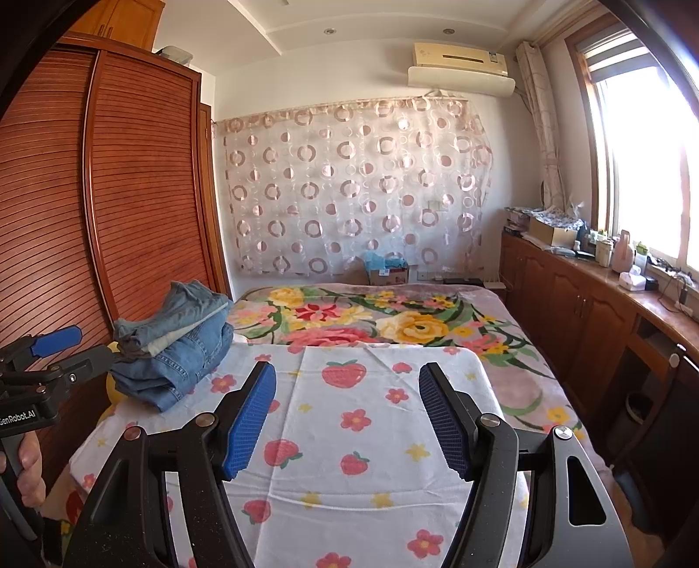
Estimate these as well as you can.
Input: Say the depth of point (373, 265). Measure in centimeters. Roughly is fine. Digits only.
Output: 232
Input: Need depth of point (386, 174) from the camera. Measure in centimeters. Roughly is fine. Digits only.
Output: 213
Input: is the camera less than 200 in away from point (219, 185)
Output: yes
